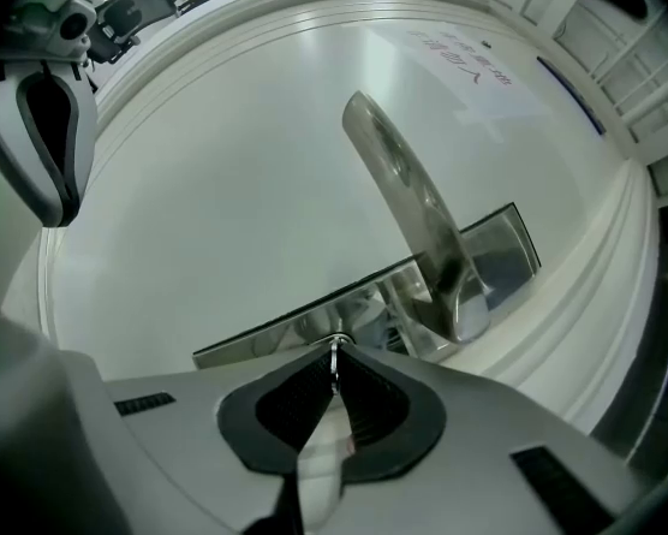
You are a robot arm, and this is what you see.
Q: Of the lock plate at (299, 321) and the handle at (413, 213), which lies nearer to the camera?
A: The handle.
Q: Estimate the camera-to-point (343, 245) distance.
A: Roughly 5.4 inches.
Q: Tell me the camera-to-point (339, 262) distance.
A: Roughly 5.4 inches.
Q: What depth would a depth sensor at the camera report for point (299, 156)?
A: Roughly 5.8 inches.
